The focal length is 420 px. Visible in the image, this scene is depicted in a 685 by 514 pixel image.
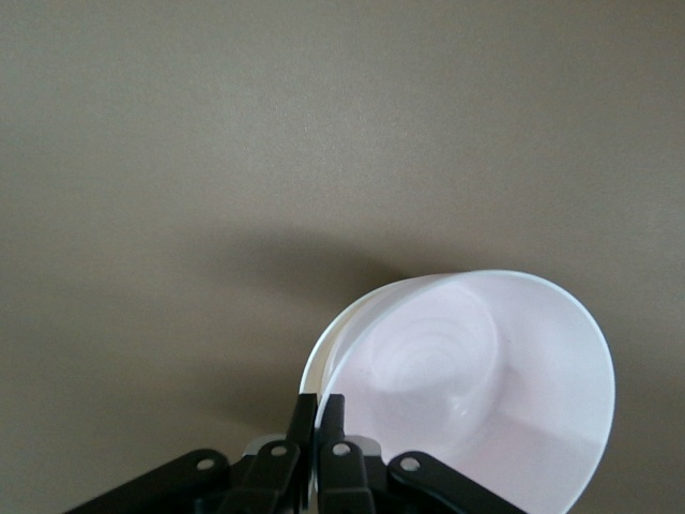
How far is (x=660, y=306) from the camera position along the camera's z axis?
23.1 cm

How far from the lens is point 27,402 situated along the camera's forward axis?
250 mm

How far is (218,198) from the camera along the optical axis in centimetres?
22.5

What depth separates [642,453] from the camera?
0.247 m

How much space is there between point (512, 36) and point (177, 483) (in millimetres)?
234

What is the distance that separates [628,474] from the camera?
250 mm

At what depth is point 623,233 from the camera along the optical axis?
0.734 ft

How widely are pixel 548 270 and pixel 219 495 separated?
0.197 metres

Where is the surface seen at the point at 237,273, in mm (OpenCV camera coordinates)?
(-61, 7, 232)

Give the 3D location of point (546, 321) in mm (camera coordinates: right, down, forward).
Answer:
(87, 26, 180)

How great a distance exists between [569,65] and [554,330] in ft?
0.442

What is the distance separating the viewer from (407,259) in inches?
8.98

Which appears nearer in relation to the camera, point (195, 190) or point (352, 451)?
point (352, 451)

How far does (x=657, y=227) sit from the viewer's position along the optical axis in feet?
0.732

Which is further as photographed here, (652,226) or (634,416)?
(634,416)

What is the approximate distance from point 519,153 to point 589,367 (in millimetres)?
111

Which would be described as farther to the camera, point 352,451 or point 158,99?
point 158,99

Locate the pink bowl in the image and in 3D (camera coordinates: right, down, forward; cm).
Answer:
[471, 376], at (6.5, 6.0, 21.5)
